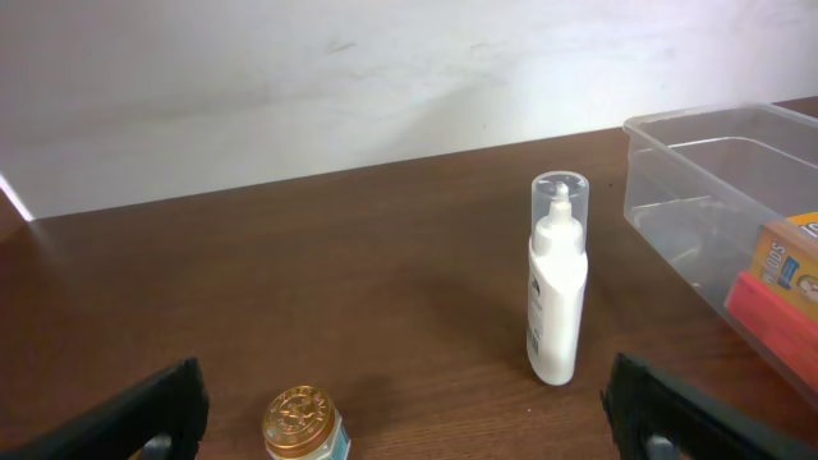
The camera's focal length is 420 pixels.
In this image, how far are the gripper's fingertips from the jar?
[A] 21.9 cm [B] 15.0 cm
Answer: [B]
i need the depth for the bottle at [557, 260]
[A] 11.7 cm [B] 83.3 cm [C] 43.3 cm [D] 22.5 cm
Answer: [D]
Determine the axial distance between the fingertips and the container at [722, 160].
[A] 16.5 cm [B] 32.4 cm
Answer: [B]
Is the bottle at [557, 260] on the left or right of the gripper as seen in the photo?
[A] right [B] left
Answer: [A]
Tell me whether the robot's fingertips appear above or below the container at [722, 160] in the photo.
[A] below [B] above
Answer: [A]
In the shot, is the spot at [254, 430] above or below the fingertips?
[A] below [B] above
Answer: [A]
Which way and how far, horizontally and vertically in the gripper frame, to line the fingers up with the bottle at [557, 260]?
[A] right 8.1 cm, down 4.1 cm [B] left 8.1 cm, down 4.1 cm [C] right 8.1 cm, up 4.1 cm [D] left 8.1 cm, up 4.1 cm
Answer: [A]
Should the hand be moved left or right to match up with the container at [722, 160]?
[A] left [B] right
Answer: [B]
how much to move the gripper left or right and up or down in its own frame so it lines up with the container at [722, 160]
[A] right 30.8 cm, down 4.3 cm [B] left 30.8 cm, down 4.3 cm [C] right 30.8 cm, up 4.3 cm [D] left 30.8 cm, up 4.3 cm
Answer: [A]
